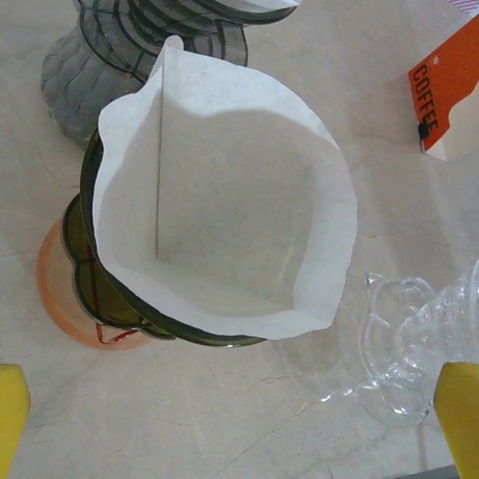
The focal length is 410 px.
Looking at the image, how far left or right of the fingertips is the white filter at 223,219? Measure in centimetres. Return JSON. Use signs: + is right.
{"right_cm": -0.2}
Looking at the image, how far left or right of the fingertips is the grey dripper at 94,54? Measure in centimetres. Return JSON. Positive means right.
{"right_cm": -7.2}
Looking at the image, how far left or right of the fingertips is the green dripper at 109,308? Measure in centimetres. Return JSON. Count right as positive.
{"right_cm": -5.7}
Going 8 centimeters along the direction the fingers point: short of the white filter at 223,219 still? Return JSON.
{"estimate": true}
How far up or down in the gripper frame must the TCP shift to be aligned with the grey dripper at 94,54? Measure in centimetres. Return JSON. Positive means down.
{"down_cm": -6.2}
How much reach is still needed along the approach axis to get level with the grey dripper at 94,54? Measure in centimetres. Return JSON.
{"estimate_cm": 17.0}
how far ahead of the gripper tips is the green dripper at 109,308 along its axis
Measure in centimetres. Return JSON.
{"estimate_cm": 9.1}
